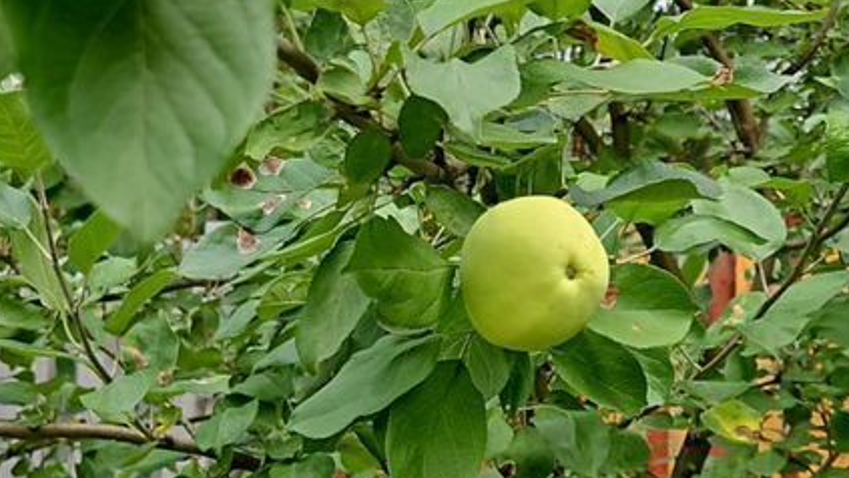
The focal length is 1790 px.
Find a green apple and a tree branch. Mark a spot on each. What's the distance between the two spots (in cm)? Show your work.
Green apple: at (532, 274), depth ≈ 72.4 cm
Tree branch: at (235, 464), depth ≈ 134.5 cm
Gap across the image ≈ 21.7 cm
Depth gap = 134.5 − 72.4 = 62.1 cm
Distance = √(gap across the image² + depth gap²) = √(21.7² + 62.1²) = 65.8 cm
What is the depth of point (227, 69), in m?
0.480
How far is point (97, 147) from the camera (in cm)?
47.9
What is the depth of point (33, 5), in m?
0.484
